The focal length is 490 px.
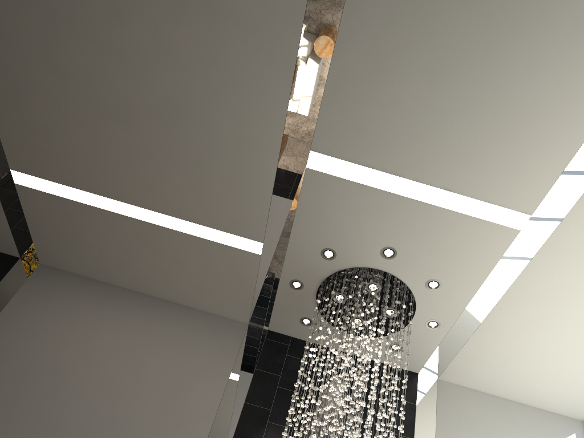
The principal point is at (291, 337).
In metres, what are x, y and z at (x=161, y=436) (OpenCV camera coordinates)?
(-1.60, 1.22, 6.02)

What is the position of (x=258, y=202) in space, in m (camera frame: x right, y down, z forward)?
(-0.39, -1.53, 5.58)

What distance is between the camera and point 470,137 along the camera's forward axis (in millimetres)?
4510

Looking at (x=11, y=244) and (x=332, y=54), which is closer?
(x=332, y=54)

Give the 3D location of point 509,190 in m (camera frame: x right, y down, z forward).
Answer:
(2.14, -1.44, 4.83)

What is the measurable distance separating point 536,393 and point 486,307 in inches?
76.2

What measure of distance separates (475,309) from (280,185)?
9.35 ft

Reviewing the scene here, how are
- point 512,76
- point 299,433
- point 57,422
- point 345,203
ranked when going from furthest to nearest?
point 57,422 > point 345,203 > point 299,433 > point 512,76

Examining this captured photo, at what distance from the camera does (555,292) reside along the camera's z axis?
565cm

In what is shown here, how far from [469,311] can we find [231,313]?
3.29m

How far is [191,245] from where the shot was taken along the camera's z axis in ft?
20.7

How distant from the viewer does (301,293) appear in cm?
656

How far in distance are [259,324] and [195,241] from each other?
1615 millimetres

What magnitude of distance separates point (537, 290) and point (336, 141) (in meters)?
2.89

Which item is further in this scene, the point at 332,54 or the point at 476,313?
the point at 476,313

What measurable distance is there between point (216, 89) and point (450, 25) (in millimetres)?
2130

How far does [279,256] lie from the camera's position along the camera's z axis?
6.14m

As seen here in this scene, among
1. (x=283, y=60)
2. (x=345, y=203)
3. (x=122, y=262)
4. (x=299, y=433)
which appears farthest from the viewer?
(x=122, y=262)

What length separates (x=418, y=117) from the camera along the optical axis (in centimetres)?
448

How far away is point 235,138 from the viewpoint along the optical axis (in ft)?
16.5

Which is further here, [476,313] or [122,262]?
[122,262]

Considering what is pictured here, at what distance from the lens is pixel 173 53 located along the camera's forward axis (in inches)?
177

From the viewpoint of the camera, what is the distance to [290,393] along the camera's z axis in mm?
6714
